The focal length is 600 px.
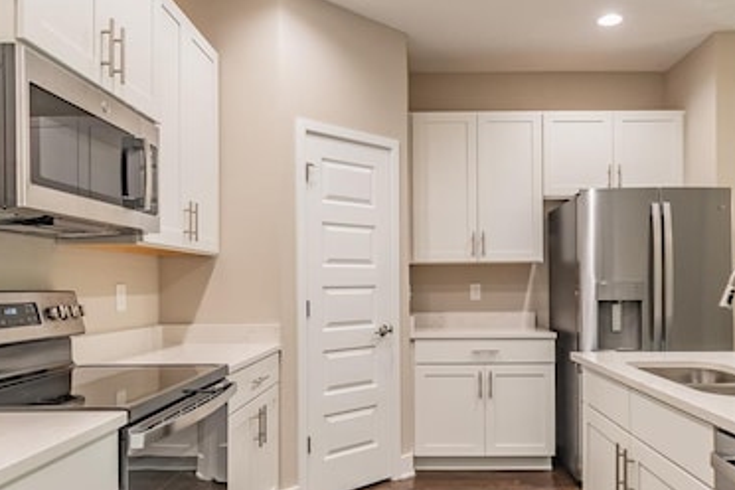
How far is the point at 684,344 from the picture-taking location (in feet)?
11.2

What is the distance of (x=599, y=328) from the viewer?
3.54 metres

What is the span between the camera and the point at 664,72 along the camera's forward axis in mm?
4630

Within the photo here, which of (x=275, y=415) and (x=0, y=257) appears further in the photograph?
(x=275, y=415)

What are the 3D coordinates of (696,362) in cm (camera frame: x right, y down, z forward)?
(128, 46, 223)

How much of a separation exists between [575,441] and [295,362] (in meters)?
1.81

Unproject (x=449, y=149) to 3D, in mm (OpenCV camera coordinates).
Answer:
(599, -678, 4331)

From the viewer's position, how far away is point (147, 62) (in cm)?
227

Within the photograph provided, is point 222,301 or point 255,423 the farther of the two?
point 222,301

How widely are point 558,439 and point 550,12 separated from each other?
277cm

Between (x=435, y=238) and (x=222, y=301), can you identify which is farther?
(x=435, y=238)

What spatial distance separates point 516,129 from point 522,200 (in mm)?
513

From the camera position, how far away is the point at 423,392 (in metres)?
3.93

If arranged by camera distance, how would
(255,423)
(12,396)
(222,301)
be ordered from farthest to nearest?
1. (222,301)
2. (255,423)
3. (12,396)

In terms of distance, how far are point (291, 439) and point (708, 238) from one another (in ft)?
8.81

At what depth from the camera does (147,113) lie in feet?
7.37

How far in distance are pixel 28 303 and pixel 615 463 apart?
2.06 metres

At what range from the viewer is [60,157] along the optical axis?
1665 mm

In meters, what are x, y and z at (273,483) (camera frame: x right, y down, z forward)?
(-0.47, 1.21, 3.05)

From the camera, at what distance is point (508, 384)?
393 cm

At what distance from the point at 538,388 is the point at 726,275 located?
1.35 meters

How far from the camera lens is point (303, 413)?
10.8ft

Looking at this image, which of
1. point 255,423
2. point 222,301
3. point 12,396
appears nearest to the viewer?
point 12,396
